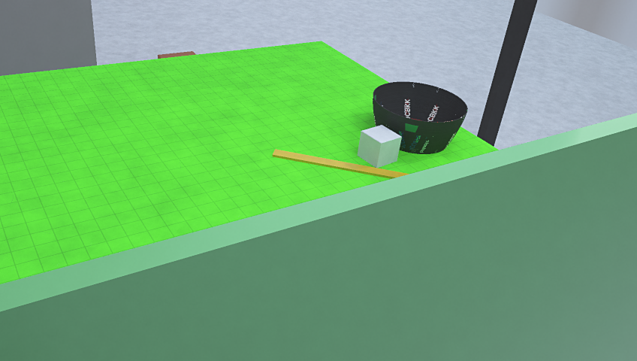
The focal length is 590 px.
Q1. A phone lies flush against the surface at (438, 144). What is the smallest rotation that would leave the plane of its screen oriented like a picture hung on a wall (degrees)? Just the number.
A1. 18

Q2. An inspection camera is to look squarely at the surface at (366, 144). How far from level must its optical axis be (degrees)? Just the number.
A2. 0

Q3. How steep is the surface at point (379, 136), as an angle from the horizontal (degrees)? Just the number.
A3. 1

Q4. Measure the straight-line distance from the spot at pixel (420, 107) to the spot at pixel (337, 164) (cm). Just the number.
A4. 31.3

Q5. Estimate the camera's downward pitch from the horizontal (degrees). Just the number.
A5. 32

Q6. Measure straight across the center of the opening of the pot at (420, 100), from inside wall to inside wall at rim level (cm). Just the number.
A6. 19.8

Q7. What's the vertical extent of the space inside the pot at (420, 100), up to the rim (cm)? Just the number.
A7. 8.2

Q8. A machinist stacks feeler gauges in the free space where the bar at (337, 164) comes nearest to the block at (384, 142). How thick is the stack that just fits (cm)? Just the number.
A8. 0.5

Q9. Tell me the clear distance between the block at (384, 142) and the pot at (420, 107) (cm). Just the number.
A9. 1.6

